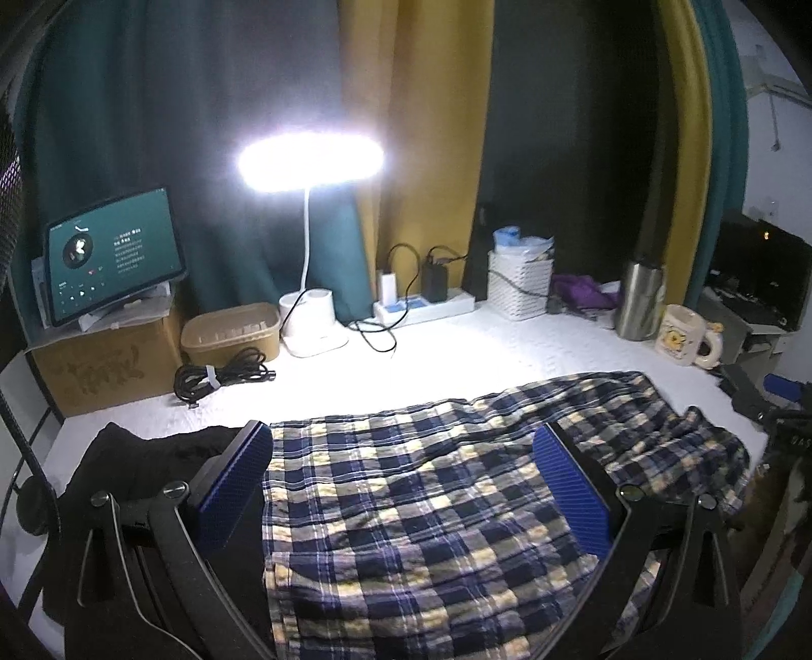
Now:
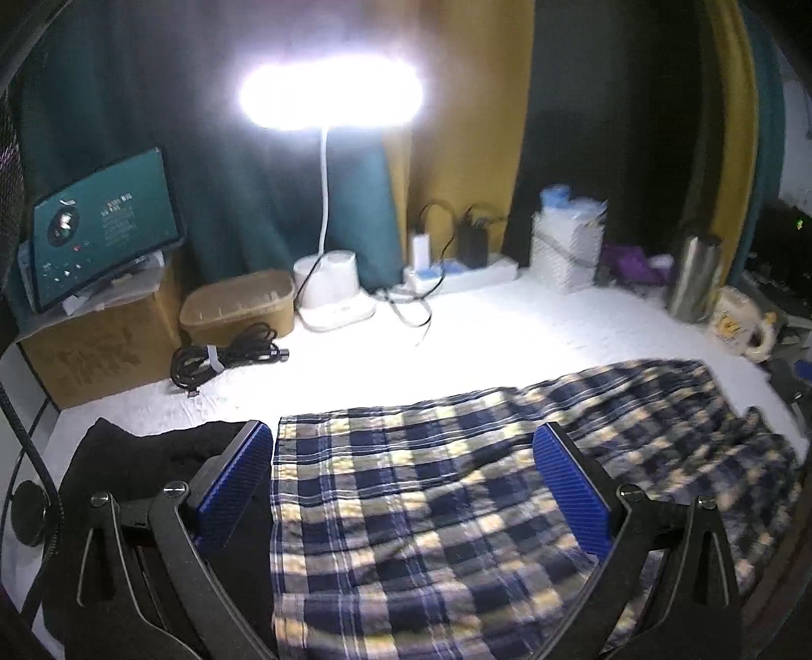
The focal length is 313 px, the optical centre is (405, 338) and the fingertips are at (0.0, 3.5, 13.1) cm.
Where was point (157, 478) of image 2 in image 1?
[161, 479]
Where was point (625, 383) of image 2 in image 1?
[562, 392]
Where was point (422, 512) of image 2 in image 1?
[383, 491]
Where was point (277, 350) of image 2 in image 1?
[266, 371]
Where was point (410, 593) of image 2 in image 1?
[373, 551]
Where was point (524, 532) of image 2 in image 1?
[469, 509]
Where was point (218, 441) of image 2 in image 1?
[219, 444]
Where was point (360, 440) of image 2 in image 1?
[335, 440]
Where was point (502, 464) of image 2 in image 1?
[450, 457]
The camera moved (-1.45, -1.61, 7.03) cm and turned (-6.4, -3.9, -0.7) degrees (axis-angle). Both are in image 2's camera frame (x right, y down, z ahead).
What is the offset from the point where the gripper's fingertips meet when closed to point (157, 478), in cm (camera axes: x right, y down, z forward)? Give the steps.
In image 1: (161, 479)
Lens distortion: too large to triangulate
Estimated depth ≈ 18.7 cm
Right of the camera ≈ -21.6 cm
Down from the camera ≈ 12.2 cm
From the fingertips = (right, down, depth) - fingertips = (-21.6, 12.2, 18.7) - (0.0, 3.5, 13.1) = (-21.6, 8.7, 5.6) cm
Between the fingers? no
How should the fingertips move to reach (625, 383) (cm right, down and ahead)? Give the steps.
In image 1: (562, 392)
Lens distortion: too large to triangulate
Estimated depth ≈ 26.8 cm
Right of the camera ≈ 23.2 cm
Down from the camera ≈ 4.7 cm
From the fingertips = (right, down, depth) - fingertips = (23.2, 4.7, 26.8) - (0.0, 3.5, 13.1) = (23.2, 1.2, 13.7) cm
Between the fingers? no
